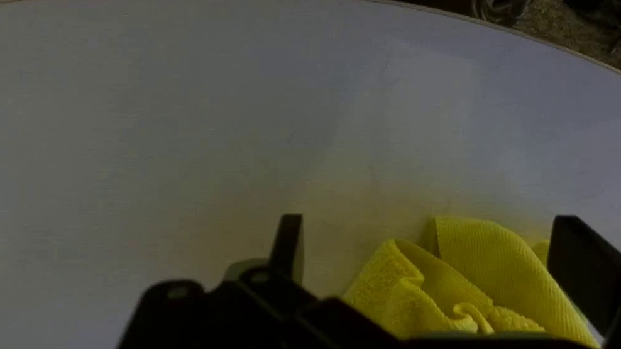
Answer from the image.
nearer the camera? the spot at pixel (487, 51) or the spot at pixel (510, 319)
the spot at pixel (510, 319)
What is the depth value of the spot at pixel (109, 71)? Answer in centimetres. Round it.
about 27 centimetres
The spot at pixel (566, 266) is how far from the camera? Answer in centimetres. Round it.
about 14 centimetres
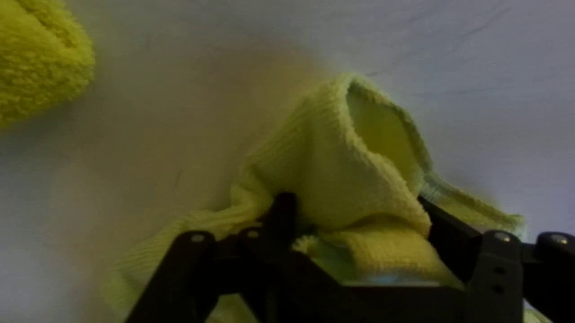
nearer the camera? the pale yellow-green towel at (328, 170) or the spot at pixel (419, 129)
the pale yellow-green towel at (328, 170)
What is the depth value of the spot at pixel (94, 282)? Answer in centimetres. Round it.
about 19 centimetres
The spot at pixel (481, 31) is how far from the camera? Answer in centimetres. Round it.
about 13 centimetres
